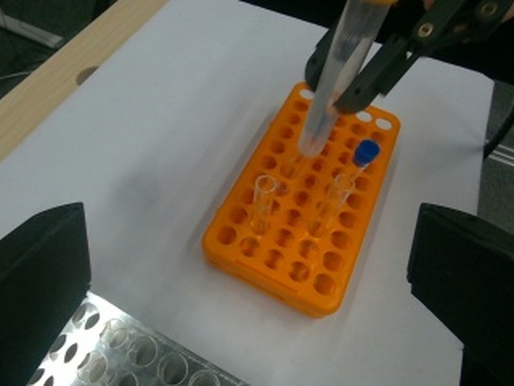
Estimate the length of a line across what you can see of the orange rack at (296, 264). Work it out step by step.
Real size ≈ 12.4 cm
Edges: (248, 164), (369, 224)
Apparent size = √((369 - 248)² + (224 - 164)²) = 135 px
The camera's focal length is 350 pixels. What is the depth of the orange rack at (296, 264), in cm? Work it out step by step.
Depth = focal length · real size / apparent size = 350 · 12.4 / 135 = 32.1 cm
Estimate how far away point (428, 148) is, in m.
0.42
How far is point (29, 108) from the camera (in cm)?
46.7
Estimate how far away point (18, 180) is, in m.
0.38
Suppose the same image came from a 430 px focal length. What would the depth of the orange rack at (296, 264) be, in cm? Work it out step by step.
Depth = focal length · real size / apparent size = 430 · 12.4 / 135 = 39.5 cm
